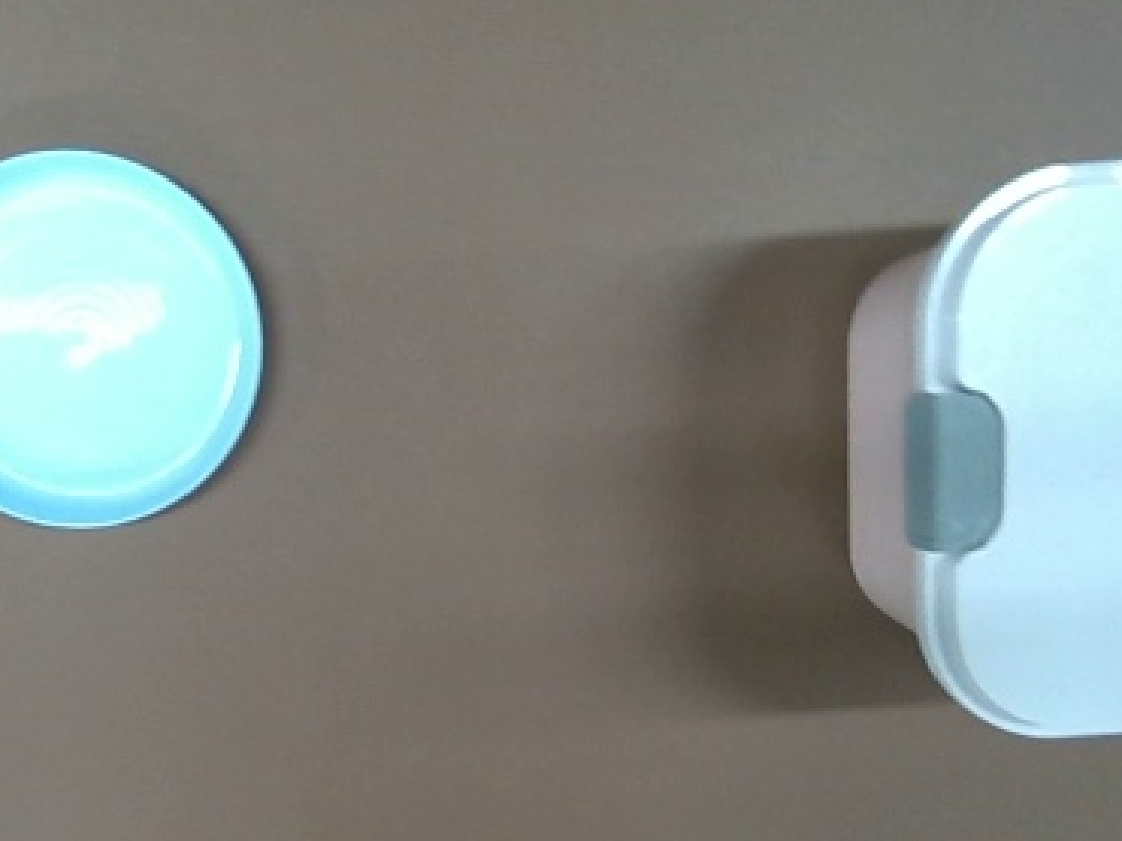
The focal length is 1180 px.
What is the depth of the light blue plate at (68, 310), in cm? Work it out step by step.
Actual span ≈ 18.6 cm
Edge pixels: (72, 152), (72, 527)
Apparent span = 527 - 152 = 375 px
Depth = focal length · actual span / apparent span = 1180 · 18.6 / 375 = 58.5 cm
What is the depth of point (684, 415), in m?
0.624
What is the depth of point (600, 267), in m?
0.610
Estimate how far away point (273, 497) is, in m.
0.618
